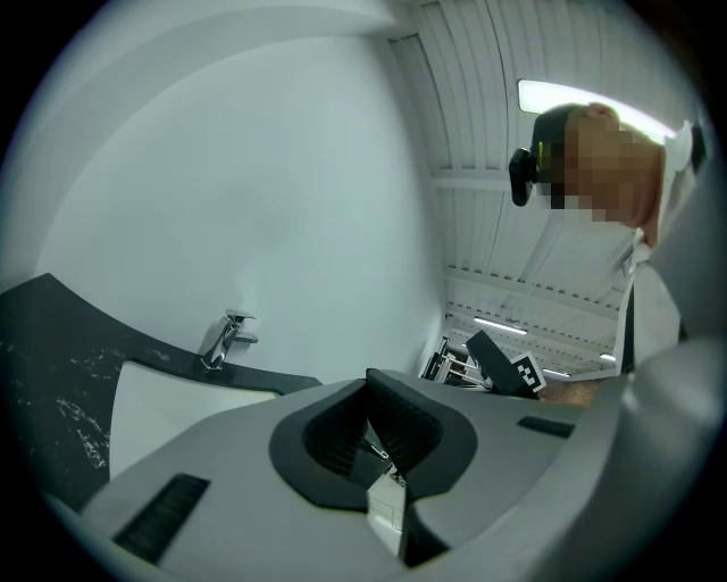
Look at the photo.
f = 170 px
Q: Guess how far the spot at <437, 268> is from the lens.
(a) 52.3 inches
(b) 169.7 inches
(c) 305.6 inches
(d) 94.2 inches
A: (d)
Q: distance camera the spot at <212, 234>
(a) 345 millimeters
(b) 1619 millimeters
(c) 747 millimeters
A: (a)
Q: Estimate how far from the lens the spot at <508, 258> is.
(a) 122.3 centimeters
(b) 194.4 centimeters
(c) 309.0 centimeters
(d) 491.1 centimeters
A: (b)
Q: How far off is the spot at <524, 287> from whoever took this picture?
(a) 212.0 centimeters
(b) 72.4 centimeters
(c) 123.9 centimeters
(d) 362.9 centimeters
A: (a)
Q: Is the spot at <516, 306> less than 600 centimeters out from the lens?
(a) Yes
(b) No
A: (a)
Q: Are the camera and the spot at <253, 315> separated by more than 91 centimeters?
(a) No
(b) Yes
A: (a)
